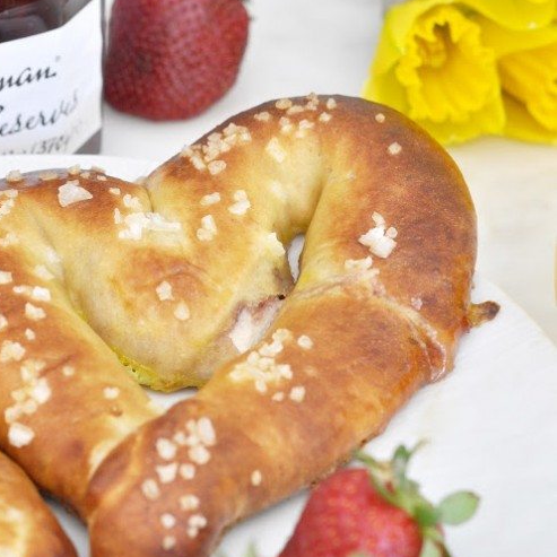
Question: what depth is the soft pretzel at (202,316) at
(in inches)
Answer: 17.3 inches

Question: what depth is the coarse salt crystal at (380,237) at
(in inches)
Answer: 17.7 inches

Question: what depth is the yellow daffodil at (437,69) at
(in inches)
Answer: 22.9 inches

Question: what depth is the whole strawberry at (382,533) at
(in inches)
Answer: 14.8 inches

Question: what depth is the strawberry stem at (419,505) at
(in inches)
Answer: 14.9 inches

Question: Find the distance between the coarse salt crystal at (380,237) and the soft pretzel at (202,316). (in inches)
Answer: 1.7 inches

